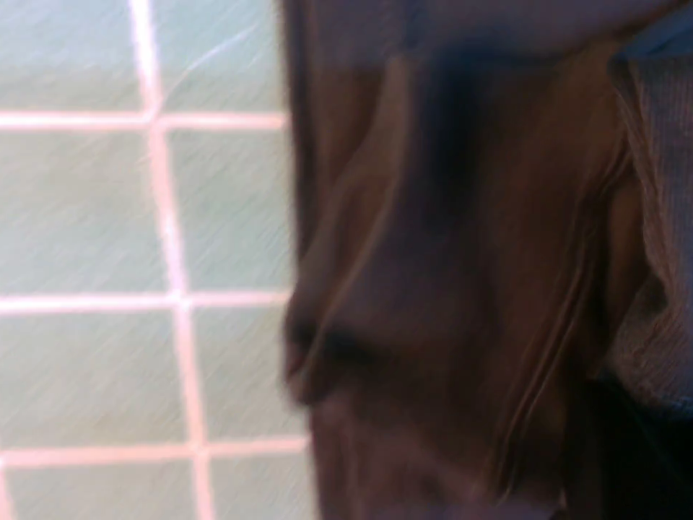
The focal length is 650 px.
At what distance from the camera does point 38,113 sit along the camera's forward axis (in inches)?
5.20

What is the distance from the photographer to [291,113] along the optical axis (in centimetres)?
13.5

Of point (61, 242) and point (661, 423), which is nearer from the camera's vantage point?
point (661, 423)

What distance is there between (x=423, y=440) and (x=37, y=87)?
0.354 feet

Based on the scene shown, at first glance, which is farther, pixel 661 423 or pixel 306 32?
pixel 306 32

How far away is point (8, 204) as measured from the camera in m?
0.138

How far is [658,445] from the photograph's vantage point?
94 mm

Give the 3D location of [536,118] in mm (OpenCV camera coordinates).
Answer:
(38, -29, 130)

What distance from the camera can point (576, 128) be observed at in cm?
12.9

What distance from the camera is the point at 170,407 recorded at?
0.155 m

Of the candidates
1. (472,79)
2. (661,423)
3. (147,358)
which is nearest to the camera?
(661,423)

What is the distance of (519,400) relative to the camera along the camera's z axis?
14.2cm

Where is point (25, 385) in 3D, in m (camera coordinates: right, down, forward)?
(-0.072, 0.028, 0.151)

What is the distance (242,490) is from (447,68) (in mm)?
112

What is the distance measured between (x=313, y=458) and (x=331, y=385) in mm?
28

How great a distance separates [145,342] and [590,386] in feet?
0.314

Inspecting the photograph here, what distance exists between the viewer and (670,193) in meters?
0.111

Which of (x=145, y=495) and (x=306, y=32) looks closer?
(x=306, y=32)

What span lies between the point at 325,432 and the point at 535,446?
4.9cm

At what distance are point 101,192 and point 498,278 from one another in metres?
0.085

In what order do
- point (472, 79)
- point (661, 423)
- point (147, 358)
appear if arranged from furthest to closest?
point (147, 358) → point (472, 79) → point (661, 423)

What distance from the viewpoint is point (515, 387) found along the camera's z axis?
0.465ft

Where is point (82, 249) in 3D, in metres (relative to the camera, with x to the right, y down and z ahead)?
(-0.056, -0.002, 0.142)
